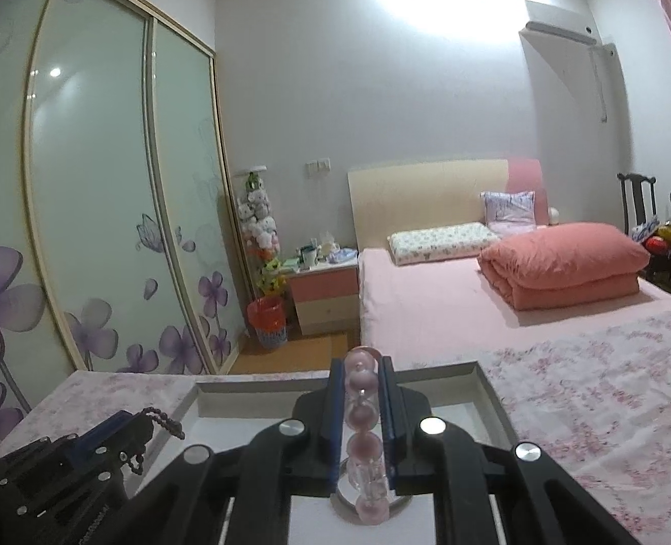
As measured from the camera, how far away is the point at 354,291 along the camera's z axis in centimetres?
198.7

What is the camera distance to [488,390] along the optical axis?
252mm

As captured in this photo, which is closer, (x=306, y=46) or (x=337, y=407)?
(x=337, y=407)

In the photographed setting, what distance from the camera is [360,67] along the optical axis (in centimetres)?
191.6

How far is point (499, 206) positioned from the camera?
1913 millimetres

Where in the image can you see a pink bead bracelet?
(363, 417)

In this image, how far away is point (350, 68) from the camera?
6.310 feet

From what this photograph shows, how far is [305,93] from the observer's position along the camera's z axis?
6.569ft

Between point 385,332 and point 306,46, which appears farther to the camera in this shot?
point 306,46

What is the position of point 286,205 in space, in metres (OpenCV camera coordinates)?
(-0.358, -0.485, 2.227)

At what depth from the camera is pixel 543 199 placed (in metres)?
1.938

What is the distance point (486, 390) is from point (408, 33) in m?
2.492

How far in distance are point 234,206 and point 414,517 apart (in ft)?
7.444

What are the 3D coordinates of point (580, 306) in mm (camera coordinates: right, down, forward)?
(954, 120, 942)

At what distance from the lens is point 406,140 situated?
203.7 centimetres

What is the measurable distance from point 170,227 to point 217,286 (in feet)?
1.909

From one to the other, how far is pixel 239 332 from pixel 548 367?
2062 millimetres

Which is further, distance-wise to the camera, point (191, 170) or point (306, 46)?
point (306, 46)
